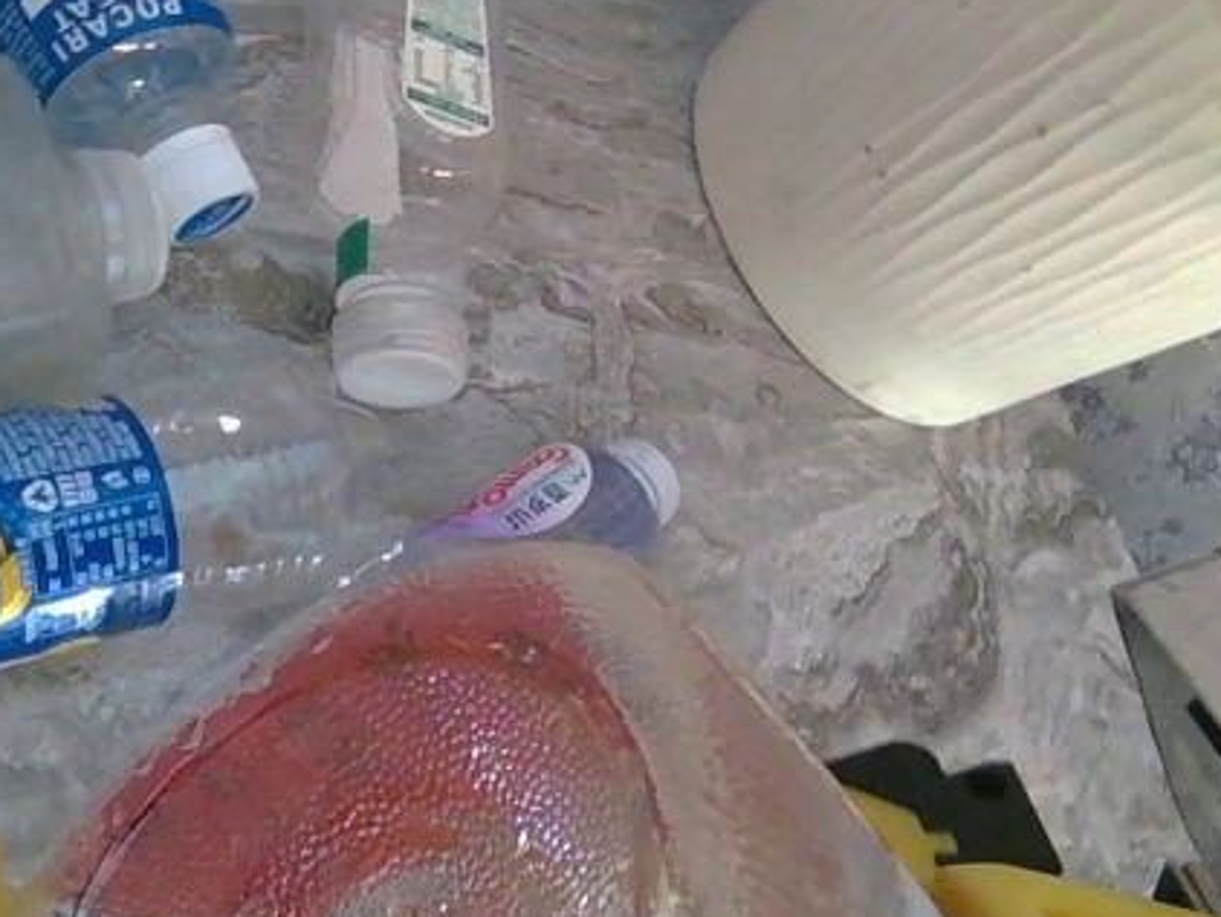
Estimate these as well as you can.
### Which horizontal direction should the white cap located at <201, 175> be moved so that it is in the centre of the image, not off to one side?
right

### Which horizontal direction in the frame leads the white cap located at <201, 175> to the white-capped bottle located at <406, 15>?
right

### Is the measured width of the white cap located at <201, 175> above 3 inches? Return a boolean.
false

